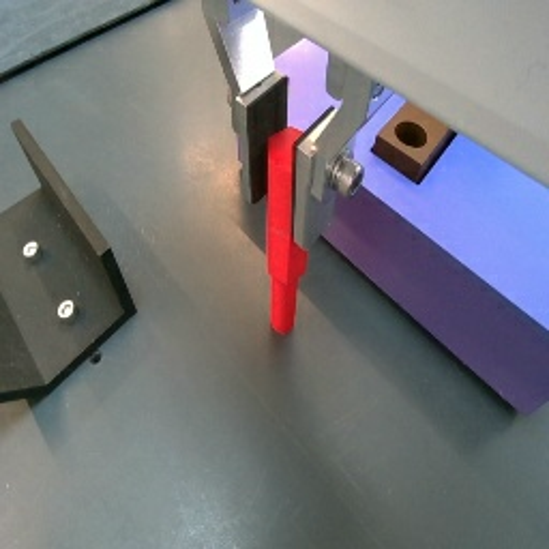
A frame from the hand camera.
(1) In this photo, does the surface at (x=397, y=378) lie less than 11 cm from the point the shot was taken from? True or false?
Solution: False
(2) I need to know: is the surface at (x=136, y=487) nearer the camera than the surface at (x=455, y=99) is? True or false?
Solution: False
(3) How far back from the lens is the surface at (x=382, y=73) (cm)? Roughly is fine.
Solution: Roughly 7 cm
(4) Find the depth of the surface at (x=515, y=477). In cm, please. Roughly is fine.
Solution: Roughly 17 cm
